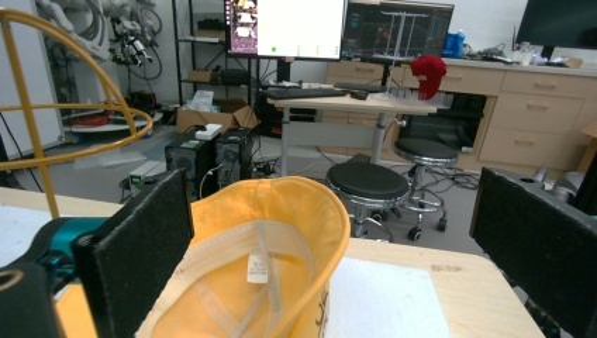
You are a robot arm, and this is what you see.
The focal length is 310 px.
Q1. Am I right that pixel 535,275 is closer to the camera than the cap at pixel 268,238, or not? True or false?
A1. True.

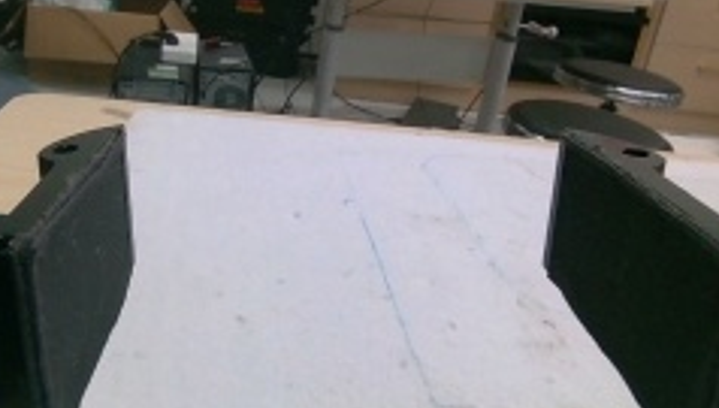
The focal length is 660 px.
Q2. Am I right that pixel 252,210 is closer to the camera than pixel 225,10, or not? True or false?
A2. True.

